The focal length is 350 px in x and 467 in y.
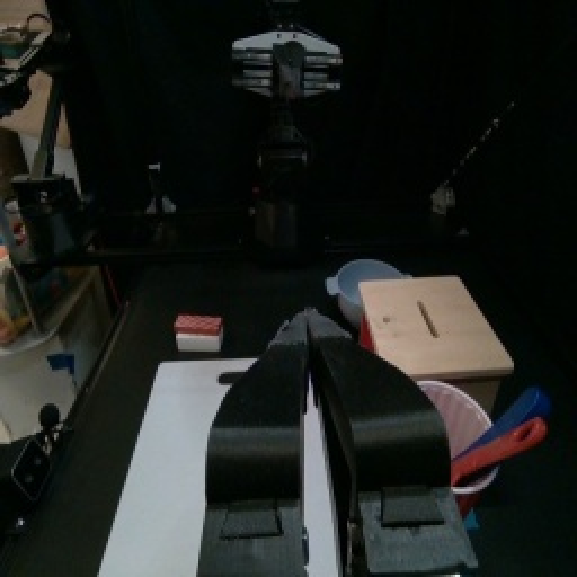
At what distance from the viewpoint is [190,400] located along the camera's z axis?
1.690 ft

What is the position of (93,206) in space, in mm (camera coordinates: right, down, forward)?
(-438, -138, 776)

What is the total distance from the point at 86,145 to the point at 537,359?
0.96 m

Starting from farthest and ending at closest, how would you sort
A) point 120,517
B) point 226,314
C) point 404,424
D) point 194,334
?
1. point 226,314
2. point 194,334
3. point 120,517
4. point 404,424

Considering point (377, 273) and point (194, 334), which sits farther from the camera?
point (377, 273)

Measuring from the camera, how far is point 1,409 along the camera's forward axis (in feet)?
2.68

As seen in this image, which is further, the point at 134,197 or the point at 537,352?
the point at 134,197

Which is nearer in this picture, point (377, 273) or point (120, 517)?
point (120, 517)

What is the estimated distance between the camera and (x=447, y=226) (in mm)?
859

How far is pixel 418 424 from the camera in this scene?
0.07 meters

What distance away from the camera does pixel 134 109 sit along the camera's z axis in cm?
79.6

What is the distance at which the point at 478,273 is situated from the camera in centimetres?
73.9

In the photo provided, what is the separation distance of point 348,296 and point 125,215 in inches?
22.32

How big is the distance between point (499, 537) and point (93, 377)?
1.842 feet

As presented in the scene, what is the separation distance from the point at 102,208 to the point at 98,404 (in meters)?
0.46

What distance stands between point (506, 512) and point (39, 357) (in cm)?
89.7

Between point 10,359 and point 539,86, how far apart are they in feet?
3.64

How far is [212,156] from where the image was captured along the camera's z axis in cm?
84.8

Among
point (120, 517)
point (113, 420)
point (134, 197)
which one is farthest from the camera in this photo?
point (134, 197)

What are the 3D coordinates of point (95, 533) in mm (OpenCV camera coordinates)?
(-211, 197, 377)

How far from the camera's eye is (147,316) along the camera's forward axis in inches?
25.24

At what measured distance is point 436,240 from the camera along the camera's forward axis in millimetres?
801

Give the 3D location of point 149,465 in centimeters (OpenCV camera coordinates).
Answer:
(-17.4, 16.3, 43.2)
